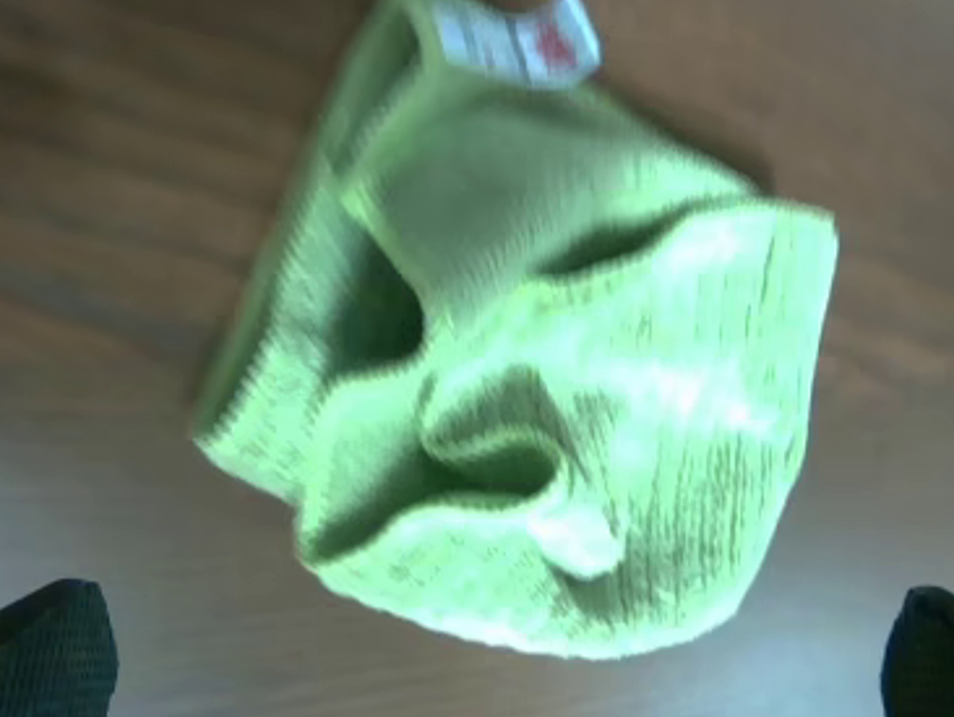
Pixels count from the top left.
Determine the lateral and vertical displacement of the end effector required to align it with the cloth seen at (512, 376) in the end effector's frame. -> 0.006 m to the right and 0.027 m down
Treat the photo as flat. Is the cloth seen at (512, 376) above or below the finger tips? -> above
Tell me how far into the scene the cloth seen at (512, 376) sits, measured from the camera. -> about 0.201 m
